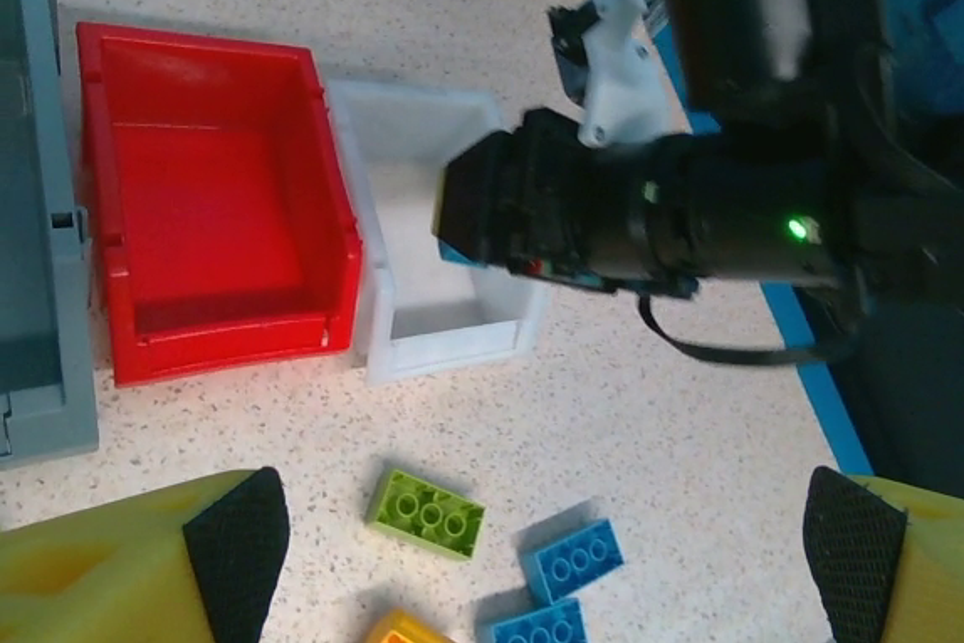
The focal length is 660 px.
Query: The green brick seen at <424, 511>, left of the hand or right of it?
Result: left
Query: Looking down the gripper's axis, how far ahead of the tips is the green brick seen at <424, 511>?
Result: ~21.1 cm
